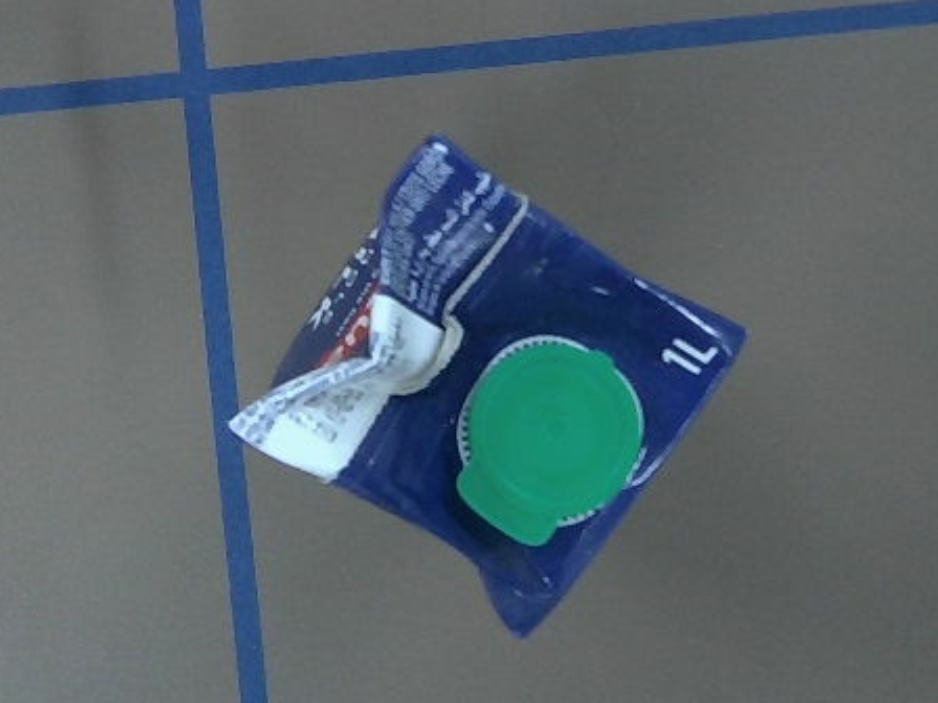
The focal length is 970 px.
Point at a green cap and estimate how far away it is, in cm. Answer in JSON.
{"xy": [549, 436], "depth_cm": 17.1}
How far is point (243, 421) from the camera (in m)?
0.164
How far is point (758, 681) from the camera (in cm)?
36.9
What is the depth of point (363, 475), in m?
0.167
